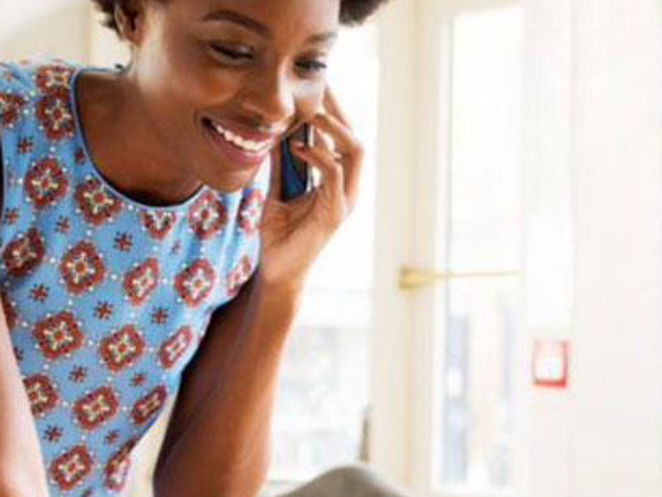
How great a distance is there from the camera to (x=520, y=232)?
412 centimetres

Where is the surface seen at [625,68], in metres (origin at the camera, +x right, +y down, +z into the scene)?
(0.55, -0.34, 3.80)

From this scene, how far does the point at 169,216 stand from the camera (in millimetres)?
1384

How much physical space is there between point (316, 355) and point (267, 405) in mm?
3544

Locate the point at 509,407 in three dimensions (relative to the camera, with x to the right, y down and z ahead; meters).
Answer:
(0.40, 0.35, 4.55)

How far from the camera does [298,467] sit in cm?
507

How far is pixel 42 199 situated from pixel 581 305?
2642 millimetres

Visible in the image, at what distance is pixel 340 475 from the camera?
12.2 ft

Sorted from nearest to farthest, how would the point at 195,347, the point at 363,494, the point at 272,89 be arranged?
the point at 272,89
the point at 195,347
the point at 363,494

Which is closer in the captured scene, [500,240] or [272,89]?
[272,89]

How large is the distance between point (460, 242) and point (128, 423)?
3301mm

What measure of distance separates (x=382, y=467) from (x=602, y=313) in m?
1.08

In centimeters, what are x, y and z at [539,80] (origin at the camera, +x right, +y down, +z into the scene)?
(41, -33, 400)

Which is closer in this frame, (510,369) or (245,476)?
(245,476)

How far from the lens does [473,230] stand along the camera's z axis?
4.66 meters

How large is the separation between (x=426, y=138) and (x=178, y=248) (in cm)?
342

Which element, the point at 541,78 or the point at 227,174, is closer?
the point at 227,174

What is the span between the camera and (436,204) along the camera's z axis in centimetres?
475

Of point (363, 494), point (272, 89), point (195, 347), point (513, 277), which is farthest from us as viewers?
point (513, 277)

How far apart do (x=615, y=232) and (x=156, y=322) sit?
250 centimetres

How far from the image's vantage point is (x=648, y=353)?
375 cm

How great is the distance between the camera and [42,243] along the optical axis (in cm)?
136

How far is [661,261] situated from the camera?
3723 millimetres
